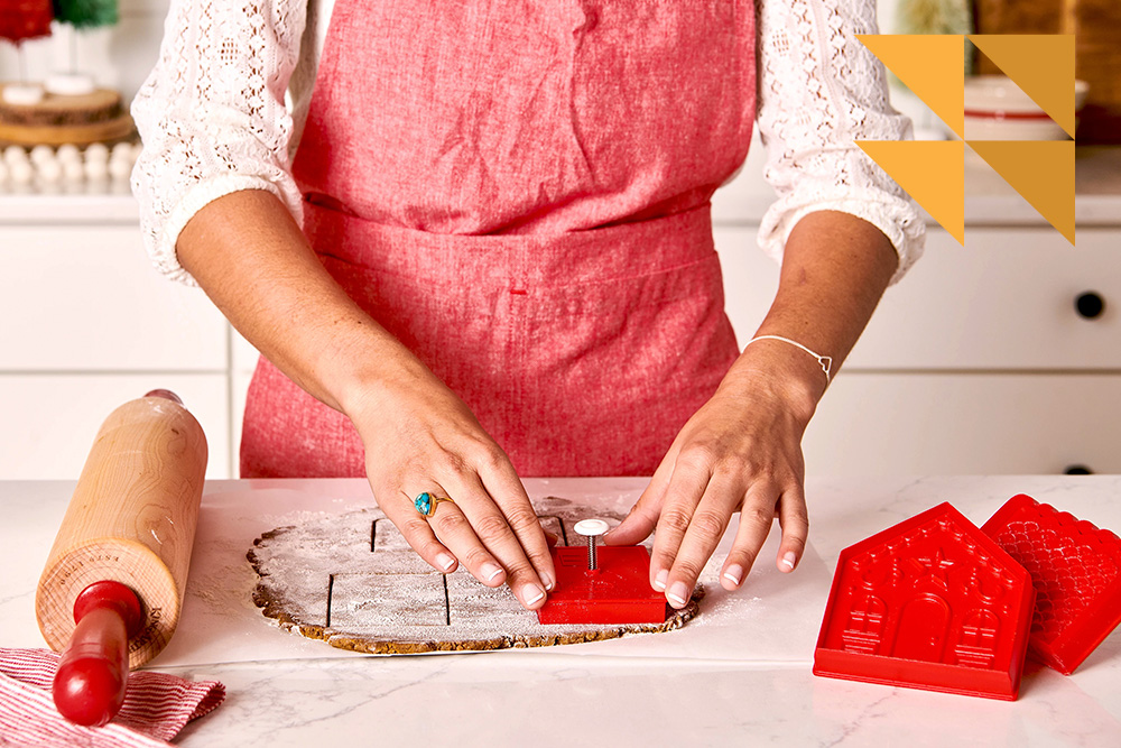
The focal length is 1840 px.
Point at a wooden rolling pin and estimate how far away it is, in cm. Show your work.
Pixel: (122, 554)
Endpoints: (75, 720), (165, 390)
Size in pixels = sqrt((165 - 75)**2 + (720 - 390)**2) = 342 px
Real size ~ 20.7 cm
Depth = focal length * real size / size in pixels = 1840 * 20.7 / 342 = 111.4 cm
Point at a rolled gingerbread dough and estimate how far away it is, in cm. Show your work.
Pixel: (408, 591)
Endpoints: (253, 568), (691, 618)
Size in pixels = sqrt((691 - 253)**2 + (618 - 568)**2) = 441 px
Real size ~ 28.4 cm
Depth = focal length * real size / size in pixels = 1840 * 28.4 / 441 = 118.5 cm
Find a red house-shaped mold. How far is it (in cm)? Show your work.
Pixel: (928, 609)
Endpoints: (825, 611), (1031, 609)
Size in pixels = sqrt((1031 - 825)**2 + (611 - 609)**2) = 206 px
Real size ~ 12.6 cm
Depth = focal length * real size / size in pixels = 1840 * 12.6 / 206 = 112.5 cm
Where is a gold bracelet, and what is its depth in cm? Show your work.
Pixel: (820, 358)
Endpoints: (757, 335), (832, 368)
Size in pixels = sqrt((832 - 757)**2 + (368 - 335)**2) = 82 px
Real size ~ 6.1 cm
Depth = focal length * real size / size in pixels = 1840 * 6.1 / 82 = 136.9 cm
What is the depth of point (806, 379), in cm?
133.3
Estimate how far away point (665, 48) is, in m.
1.486
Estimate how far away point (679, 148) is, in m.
1.508
